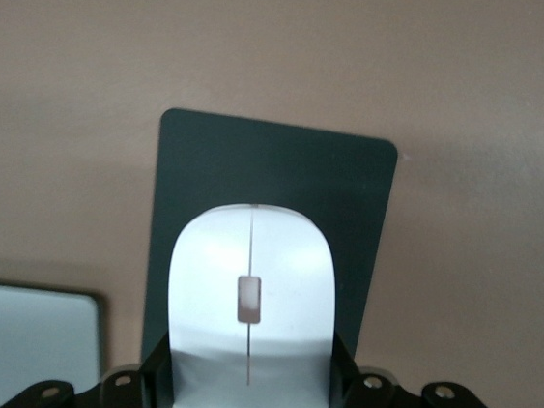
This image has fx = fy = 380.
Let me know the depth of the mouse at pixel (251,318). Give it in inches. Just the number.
4.9
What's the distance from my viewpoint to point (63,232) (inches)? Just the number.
11.0
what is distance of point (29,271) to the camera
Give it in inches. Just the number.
11.3
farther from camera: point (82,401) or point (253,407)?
point (253,407)
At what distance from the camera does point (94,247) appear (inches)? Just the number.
11.0
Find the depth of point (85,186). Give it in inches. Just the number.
10.8
